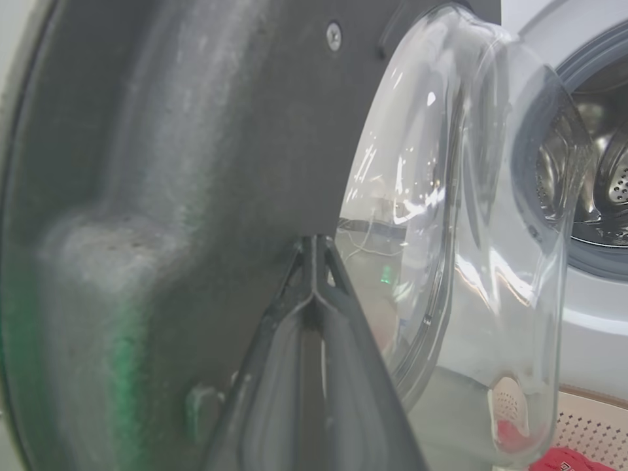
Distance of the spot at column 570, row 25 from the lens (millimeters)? That's 347 mm.
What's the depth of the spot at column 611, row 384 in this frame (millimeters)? 496 mm, roughly.
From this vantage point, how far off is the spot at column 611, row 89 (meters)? 0.611 m from the camera.
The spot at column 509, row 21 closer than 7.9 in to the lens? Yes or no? No
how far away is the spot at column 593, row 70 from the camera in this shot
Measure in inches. Depth: 14.0 in.
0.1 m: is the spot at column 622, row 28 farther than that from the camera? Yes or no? Yes
